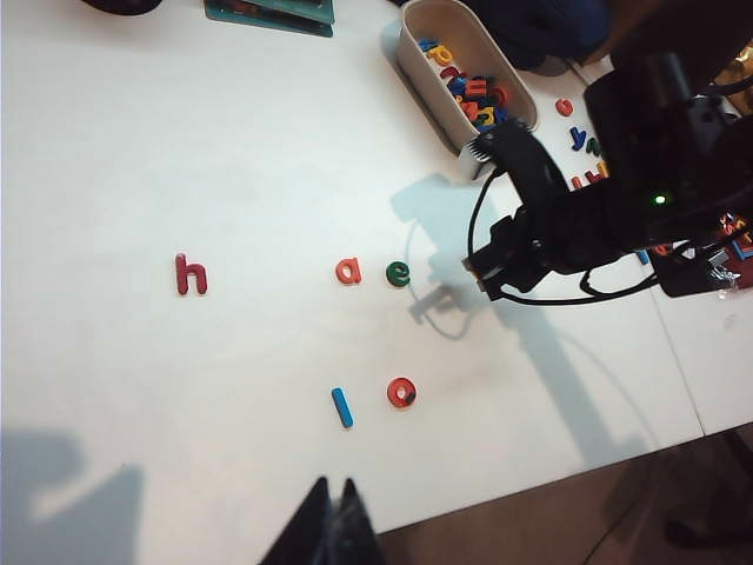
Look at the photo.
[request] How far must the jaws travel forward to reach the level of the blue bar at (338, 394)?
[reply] 262 mm
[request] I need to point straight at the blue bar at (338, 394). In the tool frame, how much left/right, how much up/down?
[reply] 31 mm to the left, then 202 mm down
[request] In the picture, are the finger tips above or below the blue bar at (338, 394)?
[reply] below
